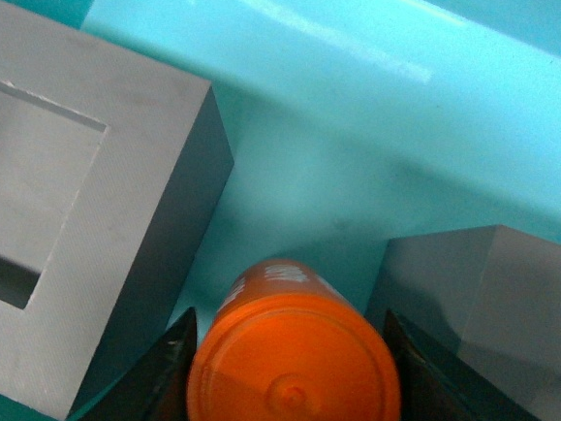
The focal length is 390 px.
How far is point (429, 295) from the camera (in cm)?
11.1
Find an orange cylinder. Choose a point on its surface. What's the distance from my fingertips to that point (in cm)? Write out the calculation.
Where the fingertips would meet: pixel (282, 317), depth ≈ 10.0 cm
Orange cylinder: pixel (292, 376), depth ≈ 7.7 cm
Ahead = object depth - fingertip depth = 7.7 - 10.0 = -2.3 cm
Right of the fingertips ≈ 0.0 cm
Down from the fingertips ≈ 0.7 cm
Total distance = sqrt(ahead^2 + right^2 + down^2) = sqrt((-2.3)^2 + 0.0^2 + 0.7^2) = 2.4 cm
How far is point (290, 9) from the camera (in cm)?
17.7
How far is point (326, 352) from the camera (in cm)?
7.7
